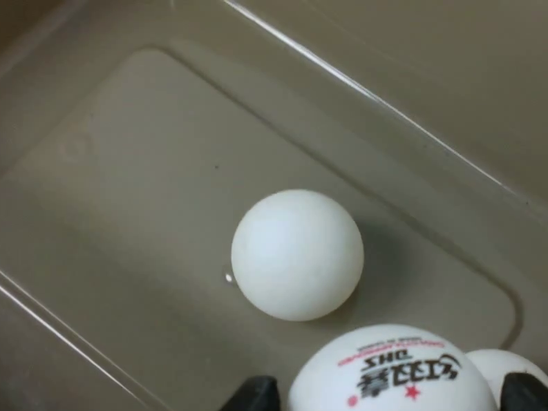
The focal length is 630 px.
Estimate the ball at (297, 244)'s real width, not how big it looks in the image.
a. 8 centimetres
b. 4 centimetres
b. 4 centimetres
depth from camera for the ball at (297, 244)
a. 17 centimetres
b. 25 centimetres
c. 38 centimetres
a. 17 centimetres
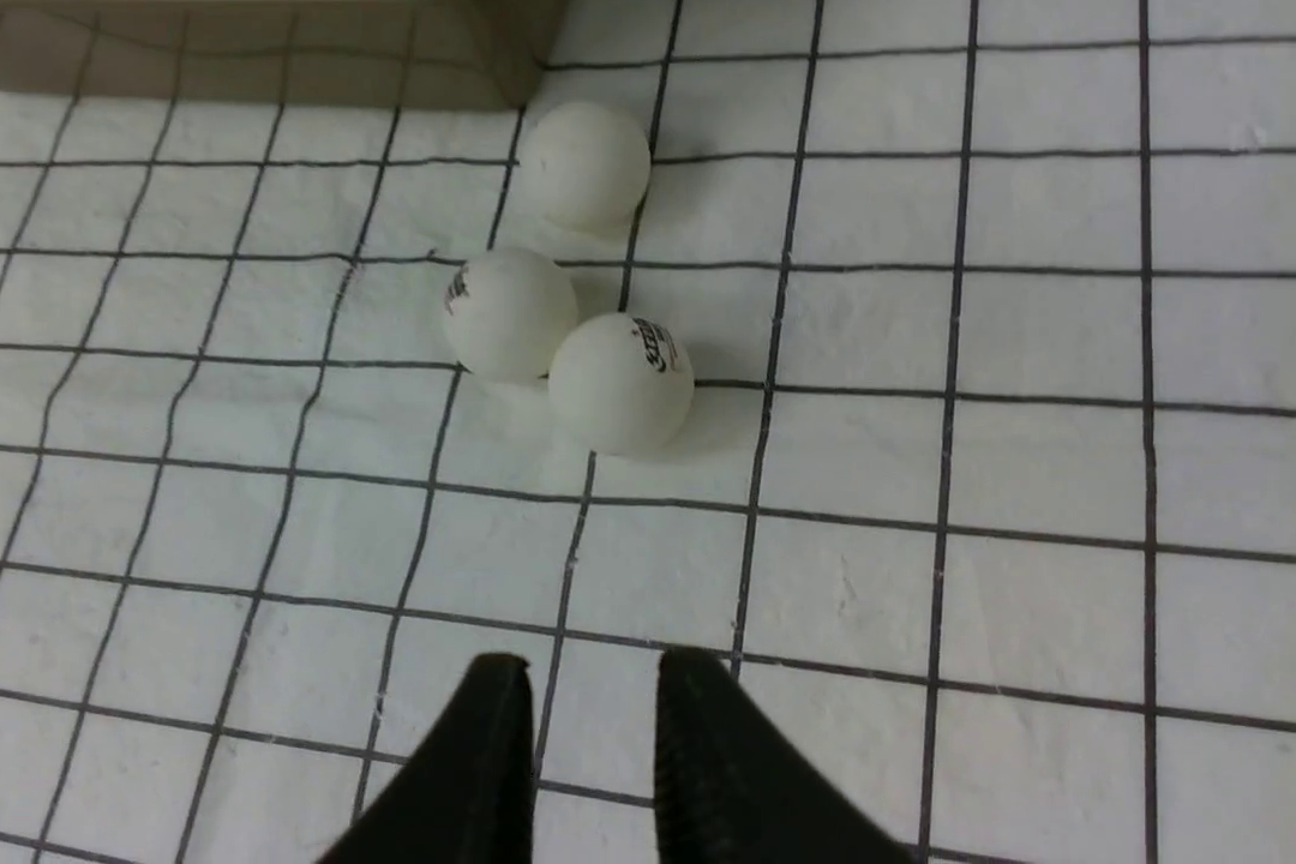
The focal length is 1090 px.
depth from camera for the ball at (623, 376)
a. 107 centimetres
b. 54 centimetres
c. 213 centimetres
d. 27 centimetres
d. 27 centimetres
